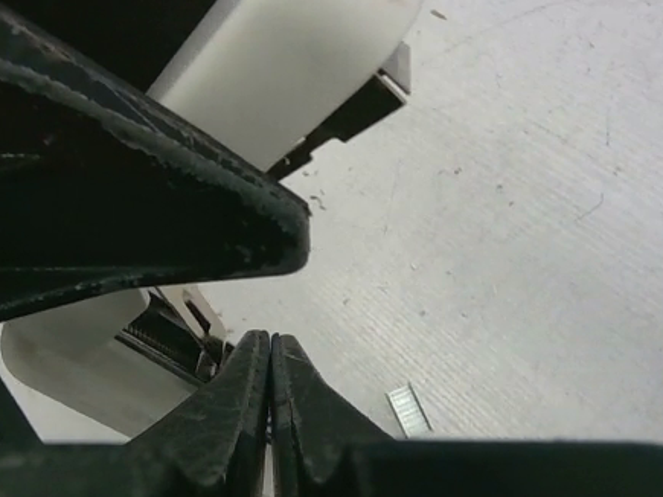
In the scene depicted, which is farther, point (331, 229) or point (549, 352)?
point (331, 229)

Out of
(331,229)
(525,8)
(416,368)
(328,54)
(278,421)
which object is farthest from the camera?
(525,8)

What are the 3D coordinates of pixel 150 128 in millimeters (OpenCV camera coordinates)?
(-22, -14, 71)

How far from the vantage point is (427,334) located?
0.30 m

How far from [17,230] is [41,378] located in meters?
0.06

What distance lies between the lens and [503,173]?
327 mm

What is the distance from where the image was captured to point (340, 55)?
71 millimetres

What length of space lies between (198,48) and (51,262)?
3.7 cm

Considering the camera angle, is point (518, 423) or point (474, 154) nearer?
point (518, 423)

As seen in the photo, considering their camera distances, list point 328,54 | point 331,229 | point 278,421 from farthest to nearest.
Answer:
point 331,229
point 278,421
point 328,54

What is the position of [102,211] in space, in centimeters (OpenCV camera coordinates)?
(-3.0, -0.5, 7.8)

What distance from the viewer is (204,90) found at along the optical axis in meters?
0.07

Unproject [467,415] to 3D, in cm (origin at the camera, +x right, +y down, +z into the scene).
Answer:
(6.2, 7.7, 27.9)

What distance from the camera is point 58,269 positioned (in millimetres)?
85

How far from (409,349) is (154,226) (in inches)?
9.11

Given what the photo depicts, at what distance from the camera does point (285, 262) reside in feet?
0.29

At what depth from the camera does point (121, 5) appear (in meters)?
0.10

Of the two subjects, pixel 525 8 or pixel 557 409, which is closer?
pixel 557 409

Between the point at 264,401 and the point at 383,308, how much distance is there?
0.672 ft

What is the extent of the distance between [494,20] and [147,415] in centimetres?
32.4

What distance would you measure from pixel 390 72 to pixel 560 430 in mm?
236

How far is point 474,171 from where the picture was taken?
0.33m

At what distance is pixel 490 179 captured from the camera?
1.073 ft
